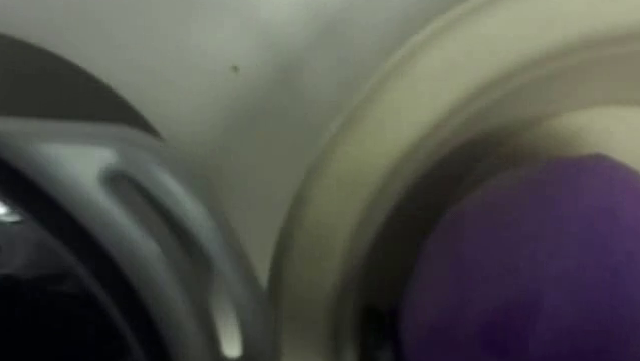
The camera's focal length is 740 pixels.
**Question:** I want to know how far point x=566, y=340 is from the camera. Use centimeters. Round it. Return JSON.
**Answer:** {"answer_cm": 13}

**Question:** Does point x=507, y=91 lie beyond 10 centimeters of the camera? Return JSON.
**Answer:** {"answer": true}

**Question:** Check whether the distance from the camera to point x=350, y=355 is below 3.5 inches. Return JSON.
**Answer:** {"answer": false}

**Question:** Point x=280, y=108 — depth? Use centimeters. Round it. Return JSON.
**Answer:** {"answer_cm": 18}

